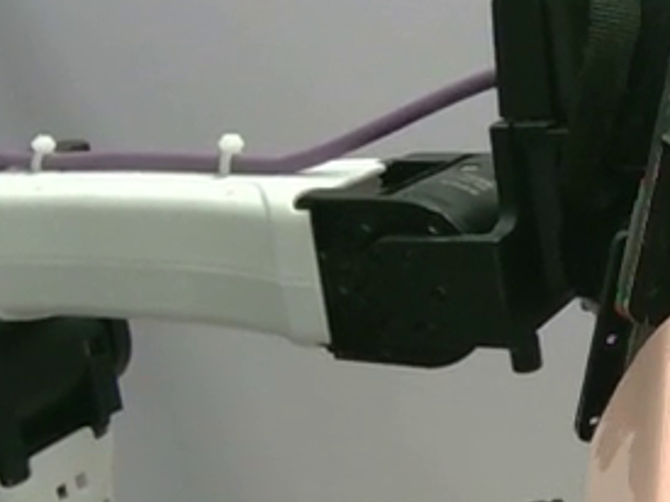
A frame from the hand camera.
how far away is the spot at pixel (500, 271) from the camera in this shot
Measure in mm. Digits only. 316
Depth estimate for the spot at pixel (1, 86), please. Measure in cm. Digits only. 82.6
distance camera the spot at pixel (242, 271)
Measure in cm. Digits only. 38.8
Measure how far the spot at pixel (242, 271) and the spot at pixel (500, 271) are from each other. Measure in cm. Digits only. 10.7
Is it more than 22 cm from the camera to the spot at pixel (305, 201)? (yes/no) yes
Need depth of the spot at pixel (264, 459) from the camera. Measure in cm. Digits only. 87.1
